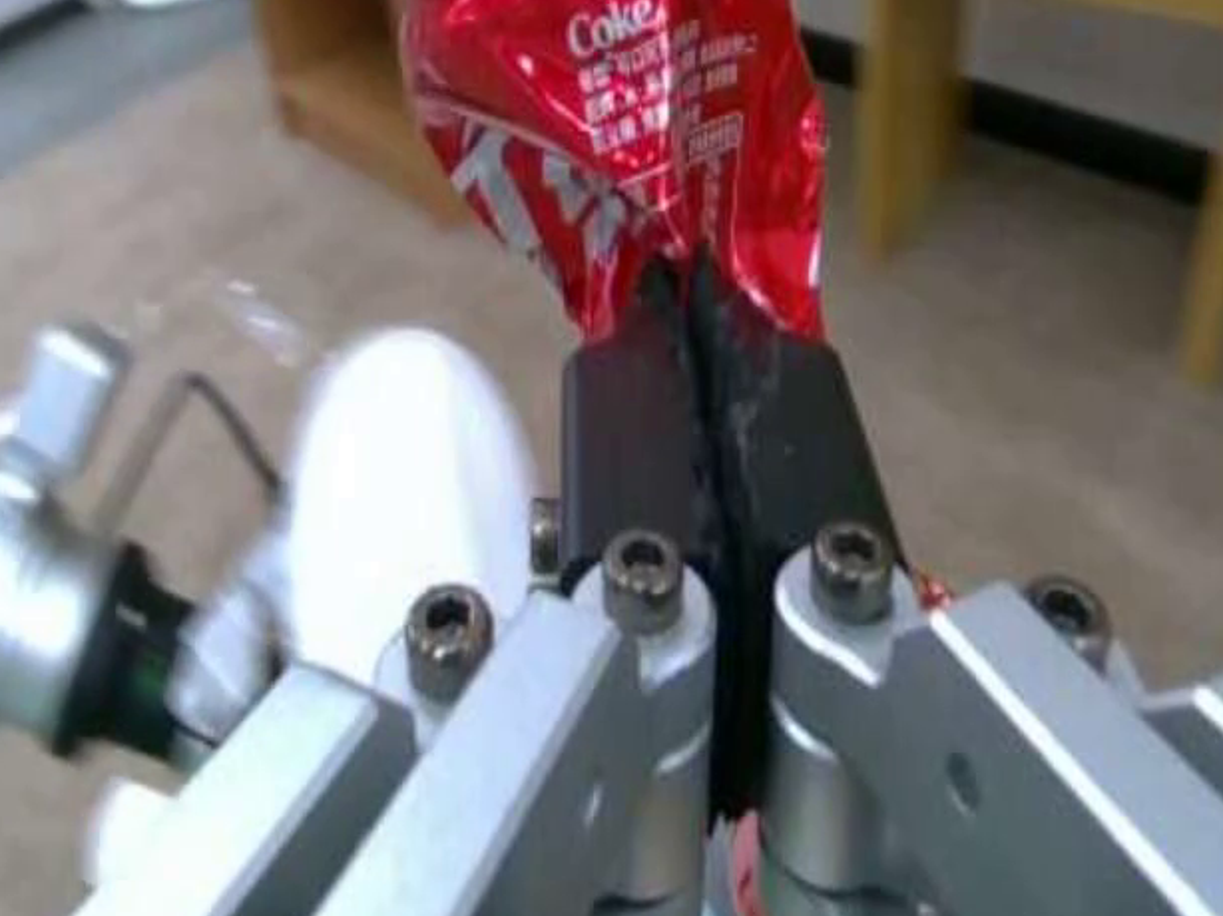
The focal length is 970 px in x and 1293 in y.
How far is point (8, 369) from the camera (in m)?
1.184
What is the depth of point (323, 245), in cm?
126.6
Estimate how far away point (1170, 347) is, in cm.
92.7
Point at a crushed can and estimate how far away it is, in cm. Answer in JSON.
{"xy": [616, 116], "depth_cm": 11.9}
